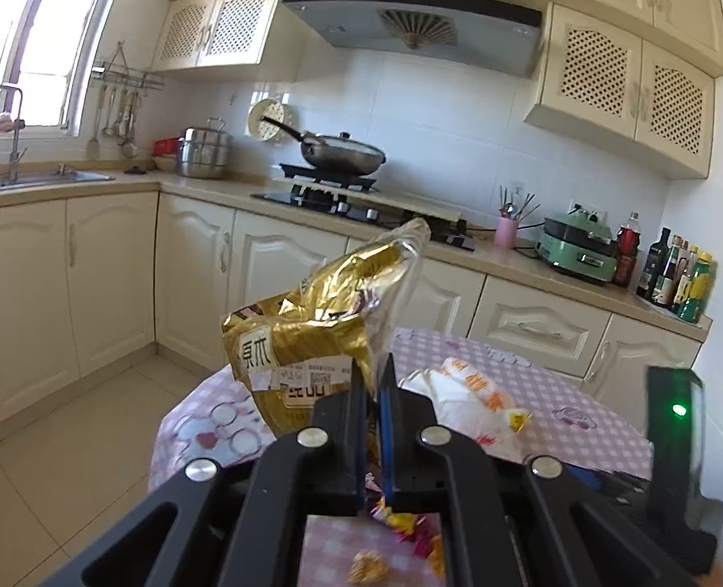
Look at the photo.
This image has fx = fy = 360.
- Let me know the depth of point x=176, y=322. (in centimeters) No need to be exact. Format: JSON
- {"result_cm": 134}
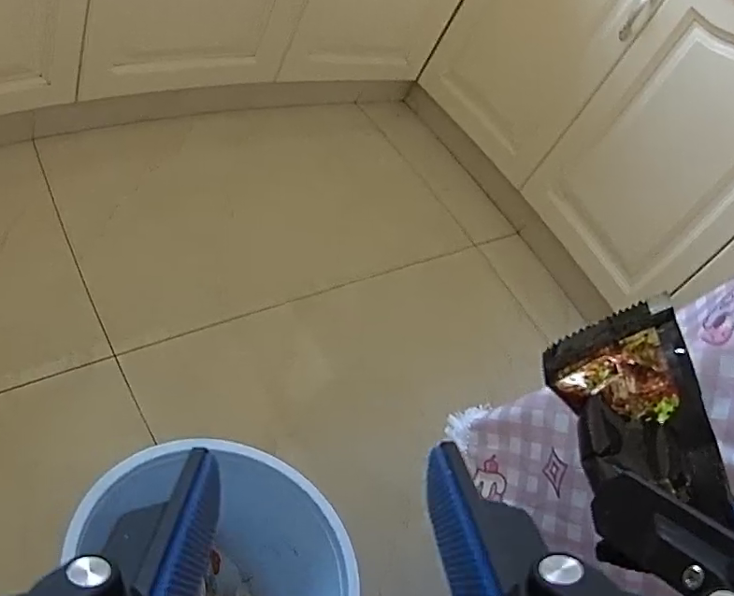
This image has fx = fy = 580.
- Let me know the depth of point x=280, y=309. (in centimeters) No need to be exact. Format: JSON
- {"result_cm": 92}
